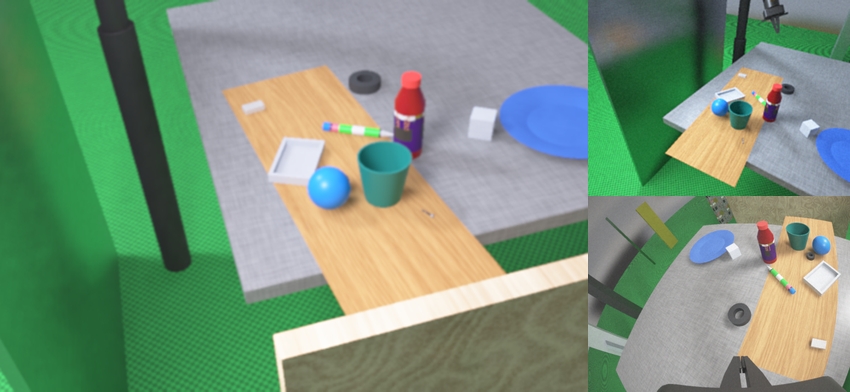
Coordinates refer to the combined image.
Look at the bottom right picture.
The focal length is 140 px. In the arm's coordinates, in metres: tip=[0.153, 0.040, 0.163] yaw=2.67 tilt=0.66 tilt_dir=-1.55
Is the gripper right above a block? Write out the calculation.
Block: at (818, 343)
Going straight down, the gripper lands at: (764, 364)
Offset right in the image ≈ 0.139 m
Offset up in the image ≈ 0.033 m
Image right, in the arm's axes = (cos(yaw), sin(yaw)) = (cos(2.67), sin(2.67)) = (-0.891, 0.454)
Image up, in the arm's axes = (-sin(yaw), cos(yaw)) = (-0.454, -0.891)
Move = offset right × image right + offset up × image up = 0.139 × (-0.891, 0.454) + 0.033 × (-0.454, -0.891) = (-0.139, 0.034) m
New position = tip + move = (0.153, 0.040) + (-0.139, 0.034) = (0.014, 0.074) m
Length of the move = √((-0.139)² + 0.034²) = 0.143 m
Lined up (within 0.02 m)? 0.143 ≥ 0.02, so no
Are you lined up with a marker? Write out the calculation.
Marker: at (782, 280)
Going straight down, the gripper lands at: (764, 364)
Offset right in the image ≈ 0.077 m
Offset up in the image ≈ 0.226 m
Image right, in the arm's axes = (cos(yaw), sin(yaw)) = (cos(2.67), sin(2.67)) = (-0.891, 0.454)
Image up, in the arm's axes = (-sin(yaw), cos(yaw)) = (-0.454, -0.891)
Move = offset right × image right + offset up × image up = 0.077 × (-0.891, 0.454) + 0.226 × (-0.454, -0.891) = (-0.171, -0.166) m
New position = tip + move = (0.153, 0.040) + (-0.171, -0.166) = (-0.018, -0.126) m
Length of the move = √((-0.171)² + (-0.166)²) = 0.238 m
Lined up (within 0.02 m)? 0.238 ≥ 0.02, so no
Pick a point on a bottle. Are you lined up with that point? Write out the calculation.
Bottle: at (766, 243)
Going straight down, the gripper lands at: (764, 364)
Offset right in the image ≈ 0.055 m
Offset up in the image ≈ 0.313 m
Image right, in the arm's axes = (cos(yaw), sin(yaw)) = (cos(2.67), sin(2.67)) = (-0.891, 0.454)
Image up, in the arm's axes = (-sin(yaw), cos(yaw)) = (-0.454, -0.891)
Move = offset right × image right + offset up × image up = 0.055 × (-0.891, 0.454) + 0.313 × (-0.454, -0.891) = (-0.191, -0.254) m
New position = tip + move = (0.153, 0.040) + (-0.191, -0.254) = (-0.038, -0.214) m
Length of the move = √((-0.191)² + (-0.254)²) = 0.318 m
Lined up (within 0.02 m)? 0.318 ≥ 0.02, so no
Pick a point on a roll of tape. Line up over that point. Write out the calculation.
Roll of tape: at (737, 309)
Going straight down, the gripper lands at: (764, 364)
Offset right in the image ≈ -0.065 m
Offset up in the image ≈ 0.156 m
Image right, in the arm's axes = (cos(yaw), sin(yaw)) = (cos(2.67), sin(2.67)) = (-0.891, 0.454)
Image up, in the arm's axes = (-sin(yaw), cos(yaw)) = (-0.454, -0.891)
Move = offset right × image right + offset up × image up = -0.065 × (-0.891, 0.454) + 0.156 × (-0.454, -0.891) = (-0.013, -0.169) m
New position = tip + move = (0.153, 0.040) + (-0.013, -0.169) = (0.140, -0.129) m
Length of the move = √((-0.013)² + (-0.169)²) = 0.169 m
Lined up before the move (within 0.02 m)? 0.169 ≥ 0.02, so no
